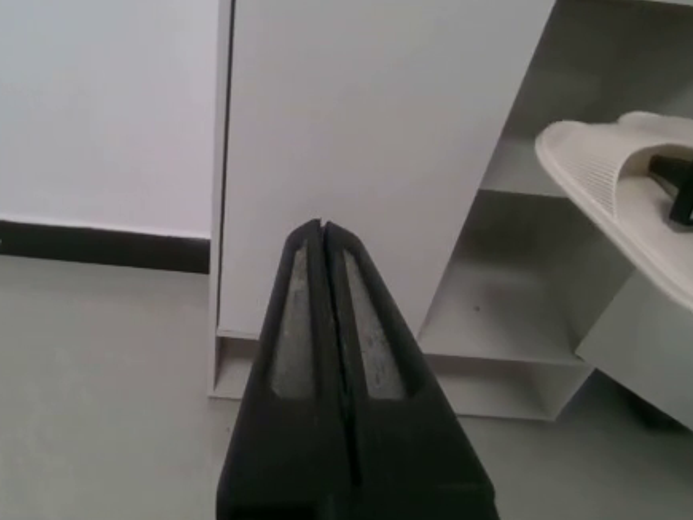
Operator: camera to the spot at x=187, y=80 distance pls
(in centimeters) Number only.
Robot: 62.8
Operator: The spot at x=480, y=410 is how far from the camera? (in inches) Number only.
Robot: 29.5
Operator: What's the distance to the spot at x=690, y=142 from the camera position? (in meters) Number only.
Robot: 0.368
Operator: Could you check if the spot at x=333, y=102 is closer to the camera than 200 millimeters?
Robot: No.
